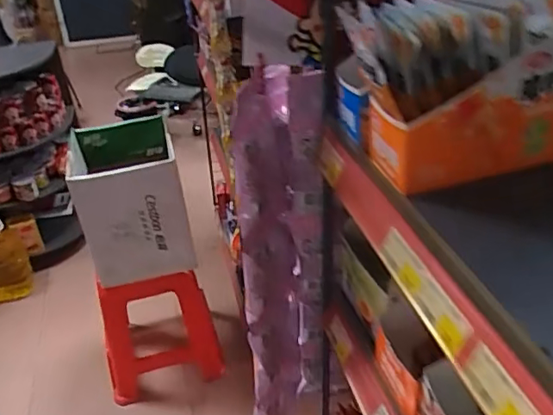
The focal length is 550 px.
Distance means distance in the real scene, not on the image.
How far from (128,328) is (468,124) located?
1.50 meters

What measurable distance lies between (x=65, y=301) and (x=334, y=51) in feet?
5.92

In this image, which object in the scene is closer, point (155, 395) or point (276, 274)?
point (276, 274)

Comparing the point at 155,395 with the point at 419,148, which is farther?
the point at 155,395

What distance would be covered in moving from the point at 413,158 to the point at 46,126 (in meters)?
1.63

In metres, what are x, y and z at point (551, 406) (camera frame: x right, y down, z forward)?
(0.150, 0.109, 0.299)

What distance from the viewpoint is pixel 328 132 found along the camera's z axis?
584mm

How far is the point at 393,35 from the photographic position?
399mm

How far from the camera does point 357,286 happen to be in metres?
0.64

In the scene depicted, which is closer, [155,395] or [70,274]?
[155,395]

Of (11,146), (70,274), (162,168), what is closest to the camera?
(162,168)

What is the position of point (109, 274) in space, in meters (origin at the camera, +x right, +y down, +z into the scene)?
(-0.418, 0.168, 1.378)

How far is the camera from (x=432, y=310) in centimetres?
39.0

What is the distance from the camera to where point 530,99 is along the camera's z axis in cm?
45.1

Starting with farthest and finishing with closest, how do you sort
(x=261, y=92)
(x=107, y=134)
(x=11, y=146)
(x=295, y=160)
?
(x=11, y=146)
(x=107, y=134)
(x=295, y=160)
(x=261, y=92)

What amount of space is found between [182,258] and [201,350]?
1.169 feet

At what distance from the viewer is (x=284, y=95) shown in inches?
24.19

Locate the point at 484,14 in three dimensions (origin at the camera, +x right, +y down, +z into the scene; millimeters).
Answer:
(152, -142, 402)

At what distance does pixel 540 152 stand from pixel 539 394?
24.3 cm

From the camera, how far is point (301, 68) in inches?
22.98

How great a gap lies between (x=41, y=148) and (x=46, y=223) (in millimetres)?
270

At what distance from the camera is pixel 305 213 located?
679mm

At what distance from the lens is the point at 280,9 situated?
530 mm
